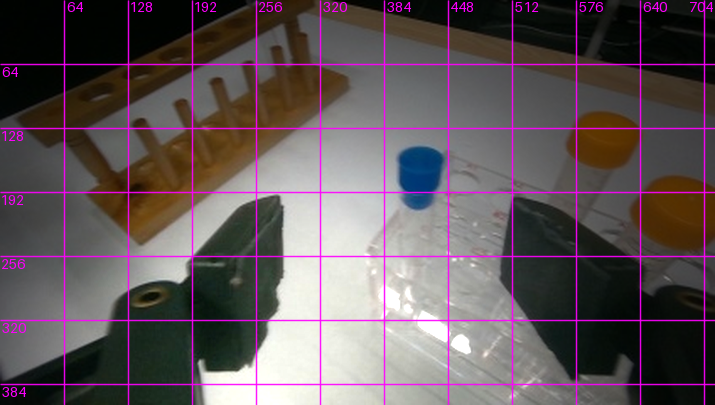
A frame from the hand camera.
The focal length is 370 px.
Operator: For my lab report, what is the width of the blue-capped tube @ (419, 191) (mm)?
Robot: 13 mm.
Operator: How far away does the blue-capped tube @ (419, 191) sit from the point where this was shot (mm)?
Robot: 131 mm.
